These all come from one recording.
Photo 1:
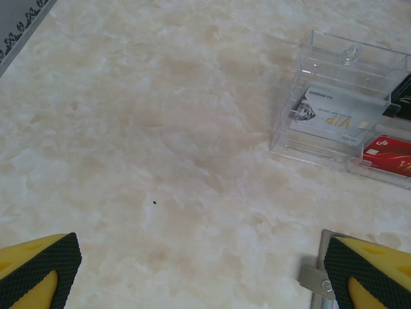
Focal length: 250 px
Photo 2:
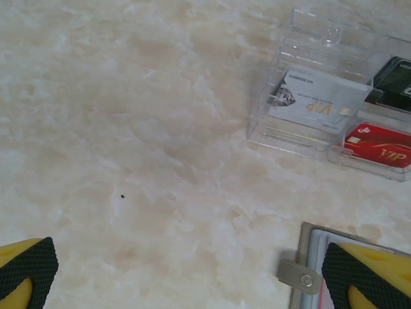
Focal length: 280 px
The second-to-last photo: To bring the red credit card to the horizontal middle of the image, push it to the left.
